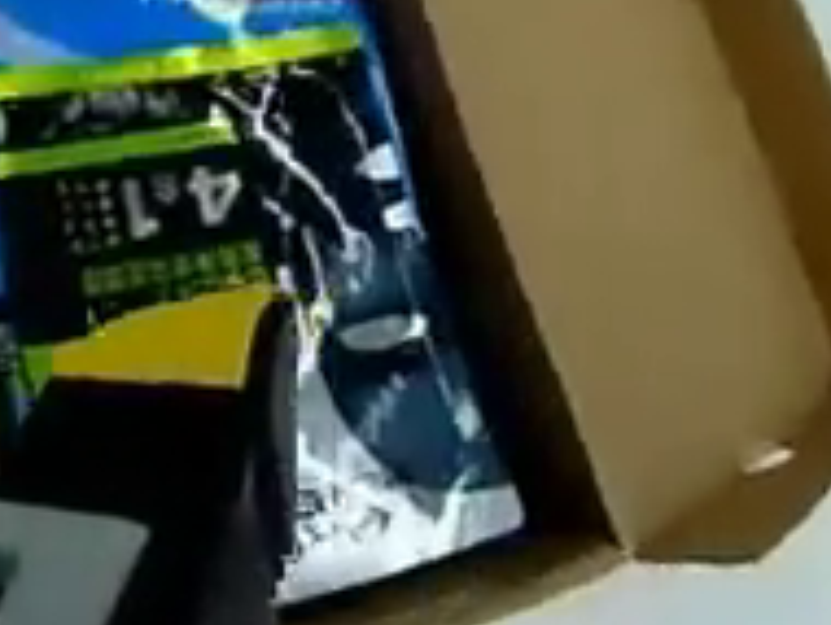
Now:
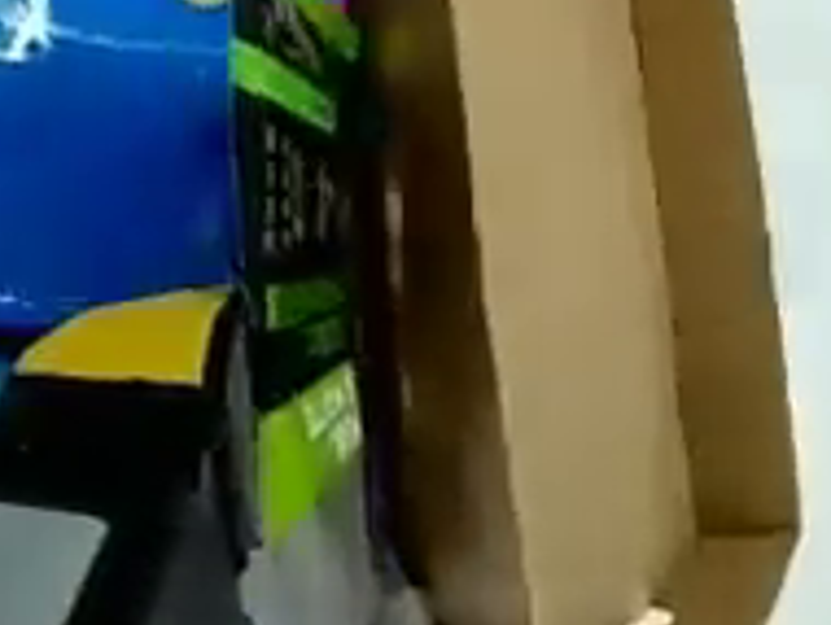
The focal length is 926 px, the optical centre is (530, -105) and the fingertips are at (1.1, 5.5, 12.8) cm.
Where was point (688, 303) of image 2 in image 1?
[783, 165]
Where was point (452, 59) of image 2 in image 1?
[422, 14]
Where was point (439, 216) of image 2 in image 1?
[453, 148]
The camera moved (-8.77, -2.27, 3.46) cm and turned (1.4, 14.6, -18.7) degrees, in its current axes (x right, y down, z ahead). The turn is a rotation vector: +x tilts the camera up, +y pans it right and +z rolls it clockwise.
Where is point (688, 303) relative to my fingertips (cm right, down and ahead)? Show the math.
Same point in image 1: (783, 165)
Lens distortion: noticeable, but triangulation still works here
Without the rotation = (783, 165) rotated by (-1.4, -14.6, 18.7) degrees = (445, 211)
Shift in x = 445 − 688 = -243 px
Pixels from centre = 445 − 530 = -85 px
Depth = (focal length × move right − pixels from centre × move ahead) / shift = (926 × (-8.77) − (-85) × 3.46) / (-243) = (-8121.02 − (-294.1)) / (-243) = -7826.92 / (-243) = 32.2 cm
Right of the camera ≈ 6.0 cm
Down from the camera ≈ 15.4 cm
Offset = (right, down, depth) − fingertips = (6.0, 15.4, 32.2) − (1.1, 5.5, 12.8) = (4.9, 9.9, 19.4) cm
Between the fingers? no
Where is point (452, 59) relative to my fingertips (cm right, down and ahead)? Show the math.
Same point in image 1: (422, 14)
Lens distortion: small
Without the rotation = (422, 14) rotated by (-1.4, -14.6, 18.7) degrees = (133, -38)
Shift in x = 133 − 452 = -319 px
Pixels from centre = 133 − 530 = -397 px
Depth = (focal length × move right − pixels from centre × move ahead) / shift = (926 × (-8.77) − (-397) × 3.46) / (-319) = (-8121.02 − (-1373.62)) / (-319) = -6747.4 / (-319) = 21.2 cm
Right of the camera = (x − centre x) × depth / focal length = (452 − 530) × 21.2 / 926 = -1.8 cm
Down from the camera = (y − centre y) × depth / focal length = (59 − (-105)) × 21.2 / 926 = 3.8 cm
Offset = (right, down, depth) − fingertips = (-1.8, 3.8, 21.2) − (1.1, 5.5, 12.8) = (-2.9, -1.7, 8.4) cm
Between the fingers? no
